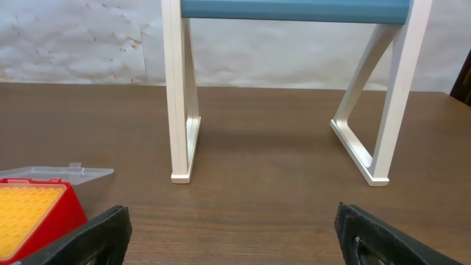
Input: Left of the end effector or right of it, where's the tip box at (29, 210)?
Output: left
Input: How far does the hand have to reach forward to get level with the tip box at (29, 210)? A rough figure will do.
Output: 10 cm
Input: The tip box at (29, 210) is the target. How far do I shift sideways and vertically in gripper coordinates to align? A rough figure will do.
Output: 20 cm left, 11 cm down
